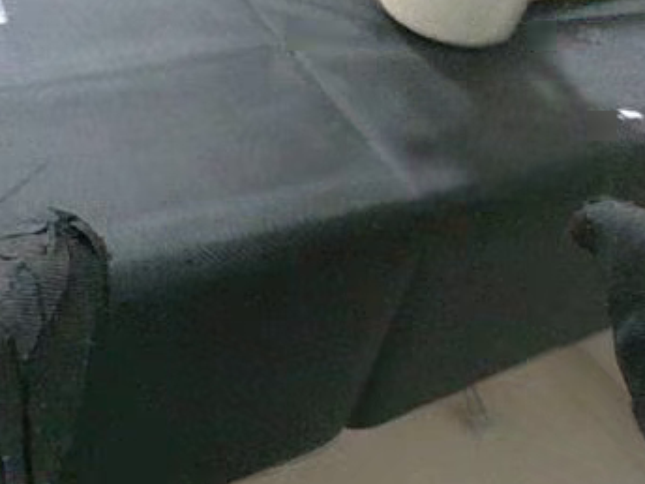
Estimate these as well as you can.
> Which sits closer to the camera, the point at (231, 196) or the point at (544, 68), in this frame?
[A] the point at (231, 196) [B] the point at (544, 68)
A
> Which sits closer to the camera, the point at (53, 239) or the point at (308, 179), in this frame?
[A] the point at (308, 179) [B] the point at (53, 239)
B
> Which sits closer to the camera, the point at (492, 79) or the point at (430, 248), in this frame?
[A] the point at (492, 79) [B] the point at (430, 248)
B
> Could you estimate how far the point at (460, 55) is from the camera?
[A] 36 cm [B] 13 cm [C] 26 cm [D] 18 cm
C
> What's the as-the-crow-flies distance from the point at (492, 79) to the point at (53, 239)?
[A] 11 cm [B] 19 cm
B
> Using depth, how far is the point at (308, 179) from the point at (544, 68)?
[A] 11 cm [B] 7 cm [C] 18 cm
A
